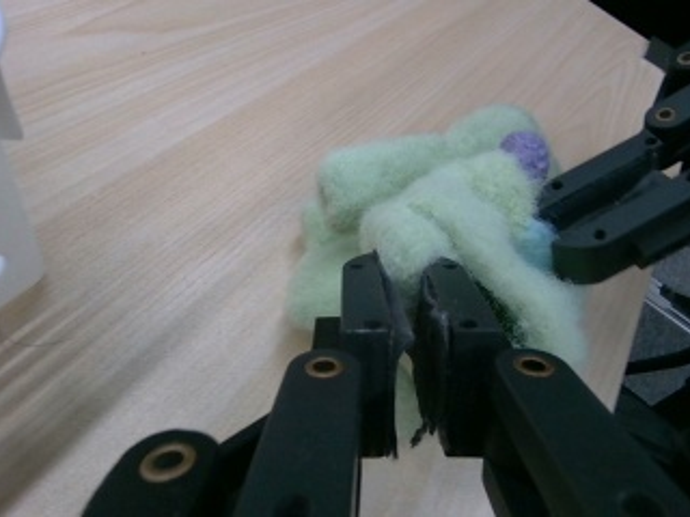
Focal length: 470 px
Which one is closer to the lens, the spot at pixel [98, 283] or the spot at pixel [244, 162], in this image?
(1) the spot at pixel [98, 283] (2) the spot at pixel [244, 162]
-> (1)
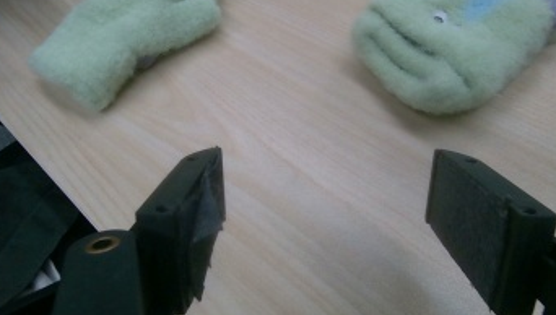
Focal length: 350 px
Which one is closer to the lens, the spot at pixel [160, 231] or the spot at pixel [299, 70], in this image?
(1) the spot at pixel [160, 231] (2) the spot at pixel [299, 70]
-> (1)
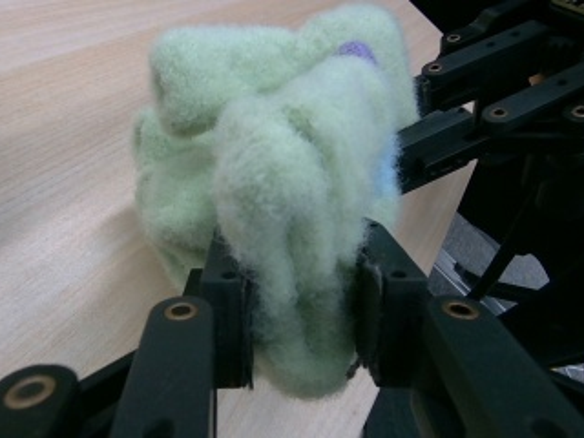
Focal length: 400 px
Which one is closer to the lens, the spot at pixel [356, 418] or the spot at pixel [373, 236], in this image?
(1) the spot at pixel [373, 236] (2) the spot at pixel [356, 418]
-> (1)
